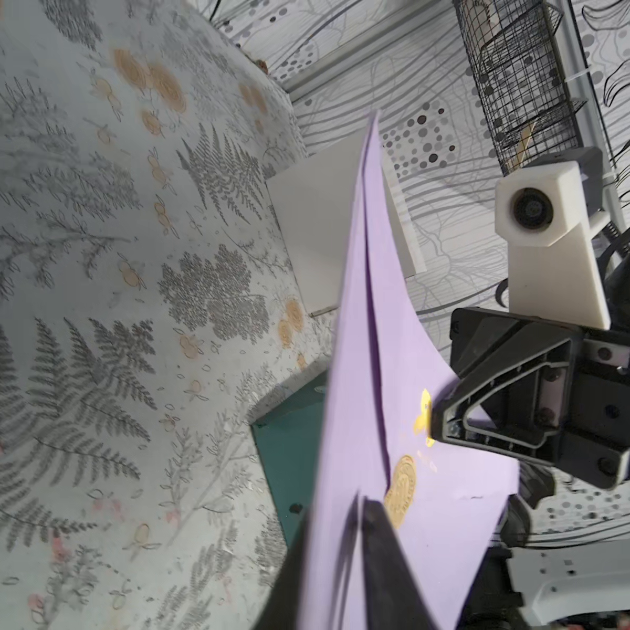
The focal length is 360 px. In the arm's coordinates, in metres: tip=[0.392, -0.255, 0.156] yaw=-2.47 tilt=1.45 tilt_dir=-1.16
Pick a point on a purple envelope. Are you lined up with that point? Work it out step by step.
Purple envelope: at (456, 475)
Going straight down, the gripper lands at: (8, 580)
Offset right in the picture ≈ 0.090 m
Offset up in the picture ≈ 0.043 m
Picture right, in the arm's axes = (cos(yaw), sin(yaw)) = (cos(-2.47), sin(-2.47)) = (-0.783, -0.622)
Picture up, in the arm's axes = (-sin(yaw), cos(yaw)) = (0.622, -0.783)
Move = offset right × picture right + offset up × picture up = 0.090 × (-0.783, -0.622) + 0.043 × (0.622, -0.783) = (-0.044, -0.090) m
Goal = tip + move = (0.392, -0.255) + (-0.044, -0.090) = (0.348, -0.345) m
Distance to move = √((-0.044)² + (-0.090)²) = 0.100 m
Lined up (within 0.02 m)? 0.100 ≥ 0.02, so no
